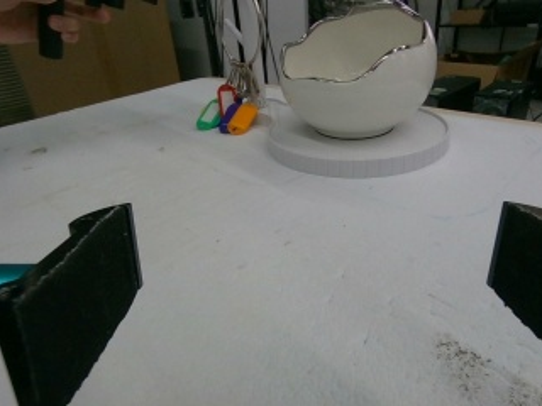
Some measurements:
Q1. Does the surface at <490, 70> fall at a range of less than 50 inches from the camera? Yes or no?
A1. no

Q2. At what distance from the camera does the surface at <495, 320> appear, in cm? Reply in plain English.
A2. The surface at <495, 320> sits 15.7 centimetres from the camera.

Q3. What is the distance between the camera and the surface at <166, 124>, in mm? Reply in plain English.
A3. The depth of the surface at <166, 124> is 471 millimetres.

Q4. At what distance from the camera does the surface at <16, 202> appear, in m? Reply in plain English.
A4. Looking through the camera, the surface at <16, 202> is about 0.314 metres away.

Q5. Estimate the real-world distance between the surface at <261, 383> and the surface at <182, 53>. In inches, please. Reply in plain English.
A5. Measured in 3D, the distance from the surface at <261, 383> to the surface at <182, 53> is 111.2 inches.

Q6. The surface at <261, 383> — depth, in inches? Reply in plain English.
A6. The z-distance from the camera to the surface at <261, 383> is 5.6 inches.

